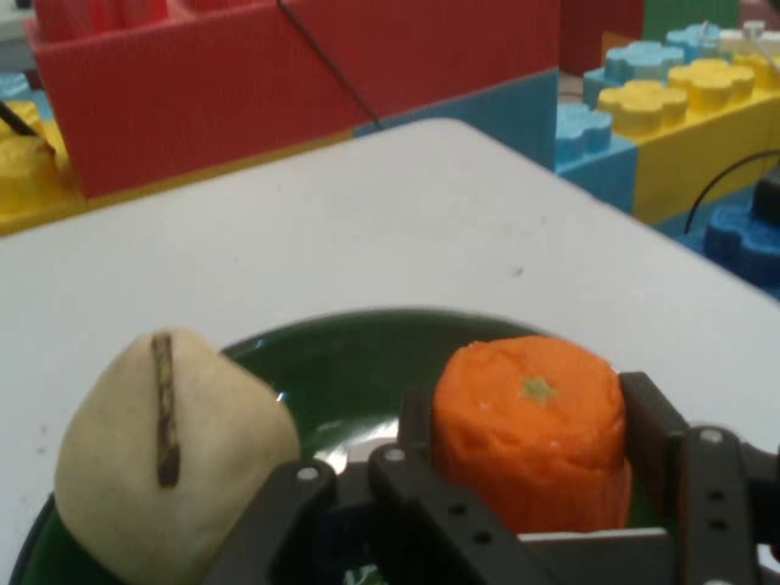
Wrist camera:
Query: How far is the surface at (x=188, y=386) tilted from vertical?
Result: 43 deg
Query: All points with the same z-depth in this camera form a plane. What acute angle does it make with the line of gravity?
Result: 35 deg
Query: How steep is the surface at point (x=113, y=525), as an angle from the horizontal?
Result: 79 deg
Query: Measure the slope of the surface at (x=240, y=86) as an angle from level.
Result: 89 deg
